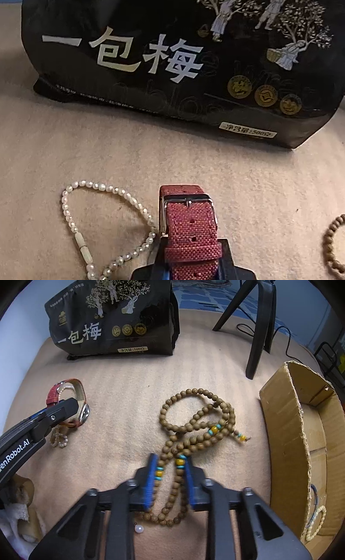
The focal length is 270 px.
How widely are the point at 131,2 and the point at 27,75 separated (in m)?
0.120

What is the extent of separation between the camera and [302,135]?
20.1cm

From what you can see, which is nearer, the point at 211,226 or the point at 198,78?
the point at 211,226

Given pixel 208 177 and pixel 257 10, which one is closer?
pixel 257 10

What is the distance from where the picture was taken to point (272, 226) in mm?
162

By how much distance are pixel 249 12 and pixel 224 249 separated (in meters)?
0.139

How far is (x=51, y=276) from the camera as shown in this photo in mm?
114

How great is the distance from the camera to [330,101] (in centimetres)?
17.6

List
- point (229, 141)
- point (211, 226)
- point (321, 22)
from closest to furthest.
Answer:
1. point (211, 226)
2. point (321, 22)
3. point (229, 141)

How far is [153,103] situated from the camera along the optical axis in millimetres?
192

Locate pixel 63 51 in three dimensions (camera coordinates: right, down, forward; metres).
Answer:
(-0.075, -0.063, 0.169)

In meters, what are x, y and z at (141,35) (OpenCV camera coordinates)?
(-0.021, -0.068, 0.165)

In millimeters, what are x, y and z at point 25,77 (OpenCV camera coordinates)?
(-128, -59, 208)

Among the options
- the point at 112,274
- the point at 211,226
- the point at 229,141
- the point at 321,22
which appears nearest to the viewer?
the point at 211,226

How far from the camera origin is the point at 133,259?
13.2 cm

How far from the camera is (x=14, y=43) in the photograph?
0.238 meters

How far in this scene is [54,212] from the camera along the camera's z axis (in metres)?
0.139

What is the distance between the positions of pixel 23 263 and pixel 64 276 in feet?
0.079

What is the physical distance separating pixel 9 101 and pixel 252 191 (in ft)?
0.650

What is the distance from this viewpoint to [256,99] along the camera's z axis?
18.3 cm

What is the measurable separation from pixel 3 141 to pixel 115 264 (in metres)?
0.115

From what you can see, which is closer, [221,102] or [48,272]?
[48,272]
